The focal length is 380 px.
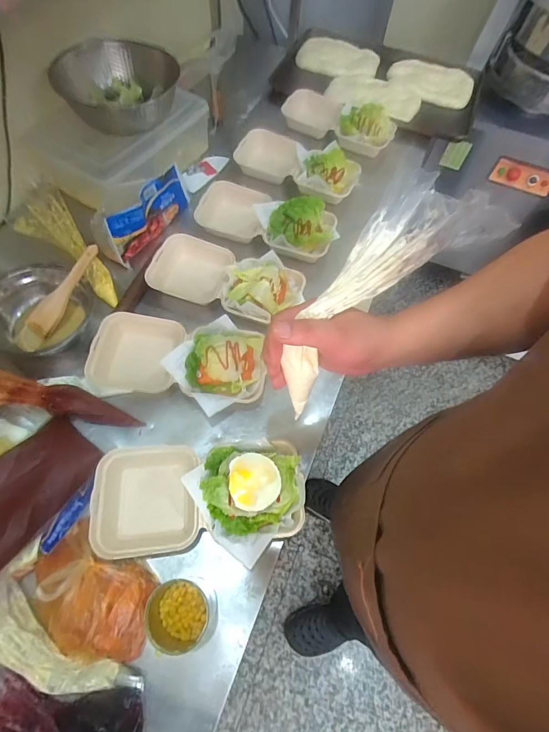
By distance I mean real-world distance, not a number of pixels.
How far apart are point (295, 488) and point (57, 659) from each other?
0.362m

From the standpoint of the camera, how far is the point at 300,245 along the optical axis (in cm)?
78.8

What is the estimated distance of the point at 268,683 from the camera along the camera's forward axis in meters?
1.127

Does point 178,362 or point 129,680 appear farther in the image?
point 178,362

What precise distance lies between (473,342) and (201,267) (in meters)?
0.595

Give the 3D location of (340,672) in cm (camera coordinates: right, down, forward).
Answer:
(20.0, 93.5, 114.6)

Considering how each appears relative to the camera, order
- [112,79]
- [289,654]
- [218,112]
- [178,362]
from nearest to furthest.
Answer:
[178,362] < [112,79] < [218,112] < [289,654]

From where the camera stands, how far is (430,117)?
1091 mm

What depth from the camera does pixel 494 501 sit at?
227mm

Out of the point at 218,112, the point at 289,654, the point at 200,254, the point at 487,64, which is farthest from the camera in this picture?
the point at 487,64

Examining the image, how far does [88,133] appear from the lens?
0.845 metres

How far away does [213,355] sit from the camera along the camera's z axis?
25.01 inches

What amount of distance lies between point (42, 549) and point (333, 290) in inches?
21.25

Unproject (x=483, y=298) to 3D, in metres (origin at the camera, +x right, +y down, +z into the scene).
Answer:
(0.205, -0.067, 0.368)

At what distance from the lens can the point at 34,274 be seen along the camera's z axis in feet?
2.317

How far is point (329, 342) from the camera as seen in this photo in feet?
1.176

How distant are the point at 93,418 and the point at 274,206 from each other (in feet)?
1.907

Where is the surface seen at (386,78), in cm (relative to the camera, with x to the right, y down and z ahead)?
(36.6, -94.1, 122.9)

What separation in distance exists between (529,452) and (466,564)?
80mm

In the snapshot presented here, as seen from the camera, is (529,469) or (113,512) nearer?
(529,469)

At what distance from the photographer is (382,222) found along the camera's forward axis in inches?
15.07

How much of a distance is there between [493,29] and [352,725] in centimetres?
215.5

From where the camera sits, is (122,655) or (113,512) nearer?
(122,655)
